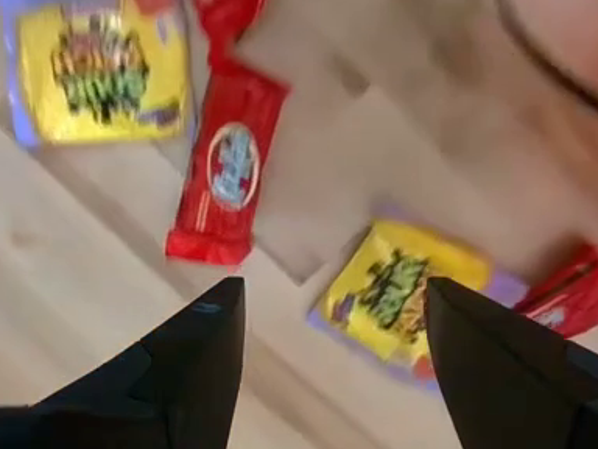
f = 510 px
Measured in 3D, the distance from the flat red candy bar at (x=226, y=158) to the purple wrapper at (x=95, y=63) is 68 mm.
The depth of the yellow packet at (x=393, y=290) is 220 mm.
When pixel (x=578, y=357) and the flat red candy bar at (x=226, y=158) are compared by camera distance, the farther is the flat red candy bar at (x=226, y=158).
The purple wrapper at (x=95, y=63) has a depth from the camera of 212 mm.
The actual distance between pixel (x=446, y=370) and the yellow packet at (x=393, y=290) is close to 126 mm.
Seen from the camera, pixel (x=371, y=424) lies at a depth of 255 mm.
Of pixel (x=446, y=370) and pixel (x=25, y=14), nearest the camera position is pixel (x=446, y=370).
